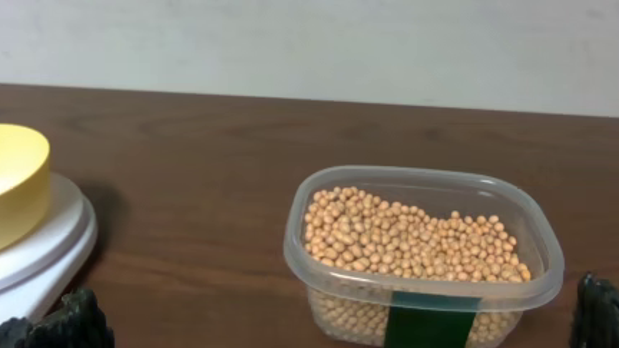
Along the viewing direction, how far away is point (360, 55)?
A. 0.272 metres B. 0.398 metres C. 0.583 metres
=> C
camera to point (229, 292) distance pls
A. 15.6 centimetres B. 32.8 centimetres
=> B
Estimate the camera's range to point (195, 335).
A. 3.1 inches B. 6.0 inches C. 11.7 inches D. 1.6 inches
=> C
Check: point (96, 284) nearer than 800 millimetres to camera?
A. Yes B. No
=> A
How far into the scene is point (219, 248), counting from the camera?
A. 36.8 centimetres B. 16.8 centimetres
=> A
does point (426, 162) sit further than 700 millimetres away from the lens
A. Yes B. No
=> B
